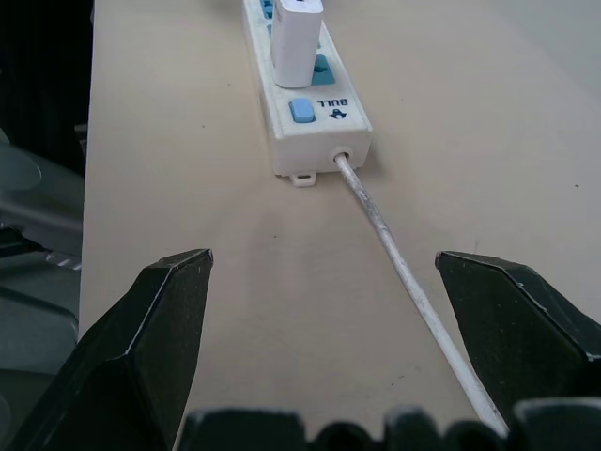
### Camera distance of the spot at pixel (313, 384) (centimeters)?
Roughly 16 cm from the viewpoint.

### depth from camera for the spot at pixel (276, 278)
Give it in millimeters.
I'd say 188 mm.

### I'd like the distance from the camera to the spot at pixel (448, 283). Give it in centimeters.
It's about 10 cm away.

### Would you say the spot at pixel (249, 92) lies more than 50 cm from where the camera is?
No.

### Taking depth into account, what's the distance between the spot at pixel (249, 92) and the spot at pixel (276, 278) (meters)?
Roughly 0.15 m.

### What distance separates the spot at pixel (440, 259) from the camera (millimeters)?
108 mm from the camera.

